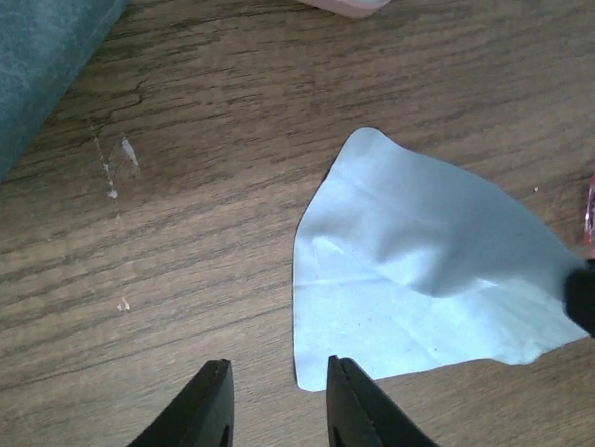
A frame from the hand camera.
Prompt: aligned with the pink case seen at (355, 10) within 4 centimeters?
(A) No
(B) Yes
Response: (A)

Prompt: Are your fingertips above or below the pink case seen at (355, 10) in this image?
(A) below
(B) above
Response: (A)

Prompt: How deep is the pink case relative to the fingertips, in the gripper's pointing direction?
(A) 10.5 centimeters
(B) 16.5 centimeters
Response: (A)

